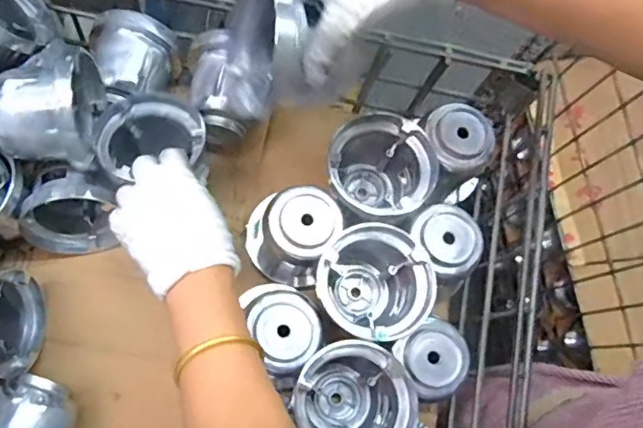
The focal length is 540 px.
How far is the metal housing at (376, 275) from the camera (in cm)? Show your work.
Edge pixels: (315, 284), (437, 284)
Actual span: about 10.7 cm
Span in the image = 437 - 315 = 122 px
Depth = focal length * actual span / span in the image = 540 * 10.7 / 122 = 47.4 cm
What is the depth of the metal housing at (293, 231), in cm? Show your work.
Edge pixels: (295, 186), (295, 288)
Actual span: about 9.1 cm
Span in the image = 288 - 186 = 102 px
Depth = focal length * actual span / span in the image = 540 * 9.1 / 102 = 48.2 cm
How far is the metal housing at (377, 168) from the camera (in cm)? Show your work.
Edge pixels: (327, 167), (439, 167)
Actual span: about 10.3 cm
Span in the image = 439 - 327 = 112 px
Depth = focal length * actual span / span in the image = 540 * 10.3 / 112 = 49.7 cm
